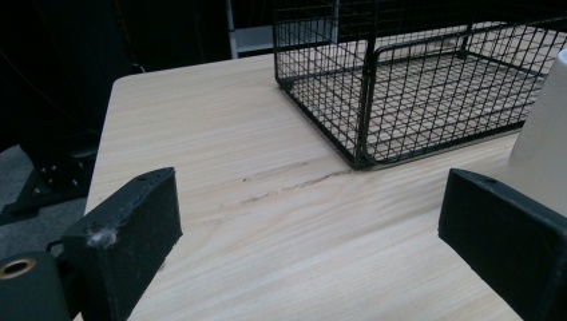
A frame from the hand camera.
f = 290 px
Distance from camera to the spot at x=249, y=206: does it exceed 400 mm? no
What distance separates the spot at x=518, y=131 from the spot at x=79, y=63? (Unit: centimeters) 130.7 cm
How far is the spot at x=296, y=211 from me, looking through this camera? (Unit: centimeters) 19.7 cm
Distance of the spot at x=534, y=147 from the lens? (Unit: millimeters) 153 mm
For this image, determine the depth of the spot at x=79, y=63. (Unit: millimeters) 1071 mm
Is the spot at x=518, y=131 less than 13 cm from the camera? no
